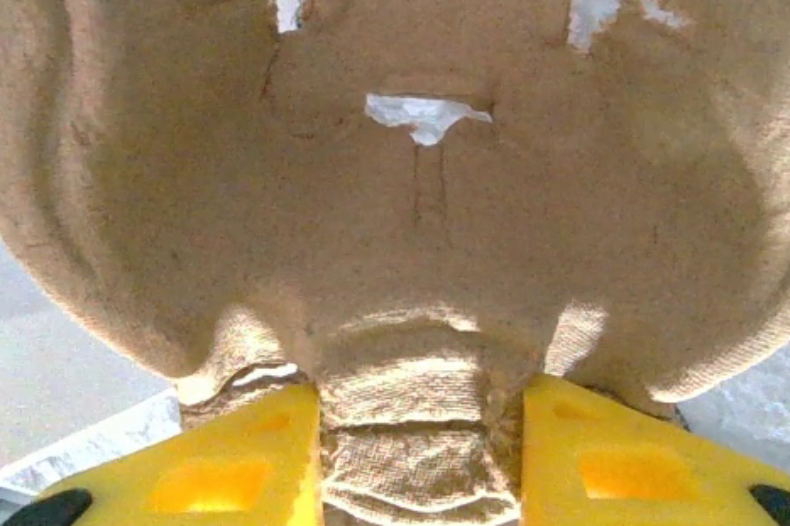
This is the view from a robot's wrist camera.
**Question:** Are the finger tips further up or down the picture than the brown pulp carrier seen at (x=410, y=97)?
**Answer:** down

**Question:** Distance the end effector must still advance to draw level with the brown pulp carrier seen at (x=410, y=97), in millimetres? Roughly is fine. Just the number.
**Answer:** 37

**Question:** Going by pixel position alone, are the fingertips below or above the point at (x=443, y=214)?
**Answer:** below

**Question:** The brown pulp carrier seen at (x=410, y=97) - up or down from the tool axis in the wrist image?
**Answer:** up

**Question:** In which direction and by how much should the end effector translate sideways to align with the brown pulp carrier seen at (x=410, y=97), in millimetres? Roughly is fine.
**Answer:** left by 1

